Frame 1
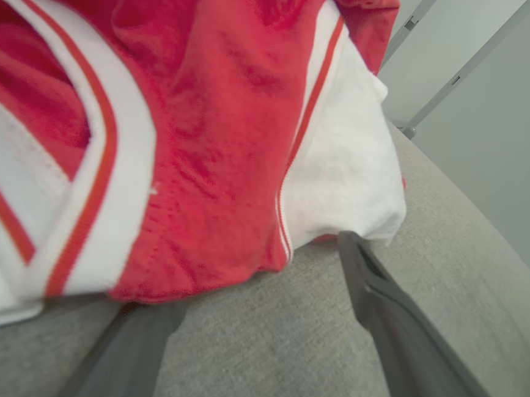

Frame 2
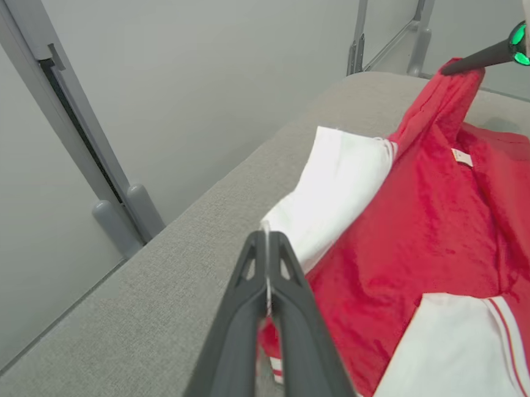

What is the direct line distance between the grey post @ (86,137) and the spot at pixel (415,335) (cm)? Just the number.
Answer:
52.7
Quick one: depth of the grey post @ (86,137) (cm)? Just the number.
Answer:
49.1
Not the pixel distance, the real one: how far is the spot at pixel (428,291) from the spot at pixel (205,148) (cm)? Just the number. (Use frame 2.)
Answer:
56.9
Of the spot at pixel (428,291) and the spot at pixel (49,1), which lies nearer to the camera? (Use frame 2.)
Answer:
spot at pixel (428,291)
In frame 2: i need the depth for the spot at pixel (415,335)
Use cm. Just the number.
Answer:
21.8
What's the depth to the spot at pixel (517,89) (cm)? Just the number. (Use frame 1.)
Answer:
80.6
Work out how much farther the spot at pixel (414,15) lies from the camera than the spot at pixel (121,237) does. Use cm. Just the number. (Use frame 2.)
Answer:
101.3
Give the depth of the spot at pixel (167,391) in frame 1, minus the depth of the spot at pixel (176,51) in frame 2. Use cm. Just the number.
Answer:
-48.0
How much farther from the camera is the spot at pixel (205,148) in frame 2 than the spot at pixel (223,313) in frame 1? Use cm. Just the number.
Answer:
61.4
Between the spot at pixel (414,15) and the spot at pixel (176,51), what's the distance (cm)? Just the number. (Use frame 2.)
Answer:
161.7
